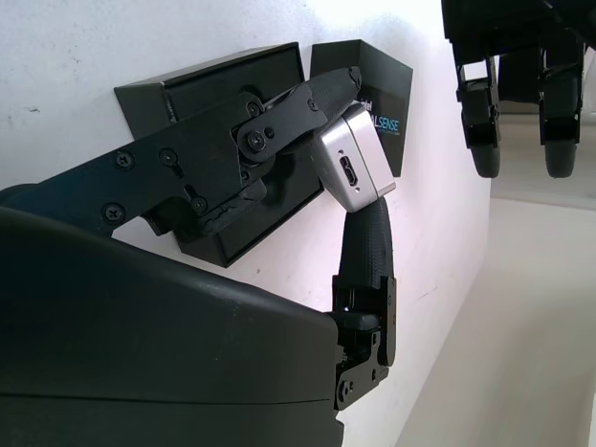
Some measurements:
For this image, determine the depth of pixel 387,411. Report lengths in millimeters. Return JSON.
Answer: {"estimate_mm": 552}
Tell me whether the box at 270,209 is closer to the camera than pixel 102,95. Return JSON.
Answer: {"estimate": false}
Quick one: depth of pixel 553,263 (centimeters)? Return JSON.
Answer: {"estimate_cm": 99.3}
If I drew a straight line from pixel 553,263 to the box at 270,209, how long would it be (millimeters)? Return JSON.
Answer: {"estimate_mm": 1071}
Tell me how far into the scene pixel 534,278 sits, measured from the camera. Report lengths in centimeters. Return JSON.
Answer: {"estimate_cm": 98.1}
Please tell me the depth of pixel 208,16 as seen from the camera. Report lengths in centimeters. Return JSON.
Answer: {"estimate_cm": 19.9}
